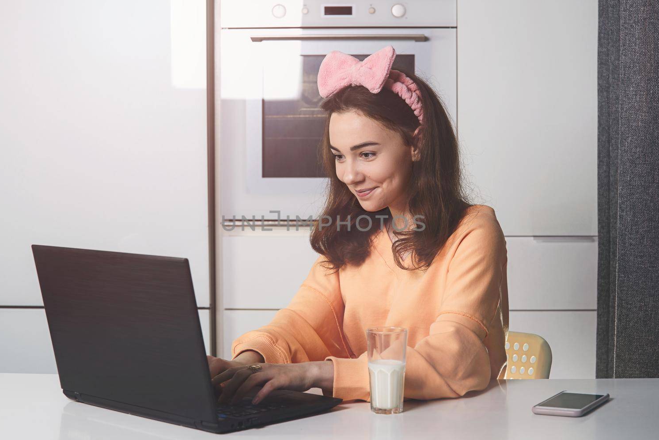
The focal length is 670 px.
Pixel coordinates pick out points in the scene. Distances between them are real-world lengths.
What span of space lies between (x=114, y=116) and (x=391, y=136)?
120cm

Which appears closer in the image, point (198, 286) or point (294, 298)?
point (294, 298)

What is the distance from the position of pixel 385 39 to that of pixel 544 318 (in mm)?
999

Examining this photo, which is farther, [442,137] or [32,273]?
[32,273]

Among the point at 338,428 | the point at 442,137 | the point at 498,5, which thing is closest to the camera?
the point at 338,428

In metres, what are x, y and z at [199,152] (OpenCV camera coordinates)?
(-0.41, -0.21, 2.09)

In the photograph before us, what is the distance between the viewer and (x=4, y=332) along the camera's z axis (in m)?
2.14

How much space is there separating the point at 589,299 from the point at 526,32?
0.85 meters

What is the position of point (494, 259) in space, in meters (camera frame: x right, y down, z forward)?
(0.28, 0.07, 1.13)

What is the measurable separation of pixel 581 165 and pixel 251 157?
40.3 inches

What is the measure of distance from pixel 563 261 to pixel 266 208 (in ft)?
3.08

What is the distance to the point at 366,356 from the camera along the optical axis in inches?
40.3

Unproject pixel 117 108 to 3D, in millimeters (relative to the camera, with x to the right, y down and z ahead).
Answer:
(-669, -352, 2104)

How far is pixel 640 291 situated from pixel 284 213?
1.04 meters

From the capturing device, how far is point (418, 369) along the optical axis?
0.92 meters

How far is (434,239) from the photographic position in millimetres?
1201

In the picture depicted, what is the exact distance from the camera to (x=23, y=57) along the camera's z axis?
2.11 meters

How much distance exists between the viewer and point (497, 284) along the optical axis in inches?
43.9

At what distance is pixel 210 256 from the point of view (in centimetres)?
209

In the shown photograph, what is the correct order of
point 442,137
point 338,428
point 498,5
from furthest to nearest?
1. point 498,5
2. point 442,137
3. point 338,428

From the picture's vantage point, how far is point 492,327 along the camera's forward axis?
3.78 feet

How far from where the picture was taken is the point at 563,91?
2075 millimetres
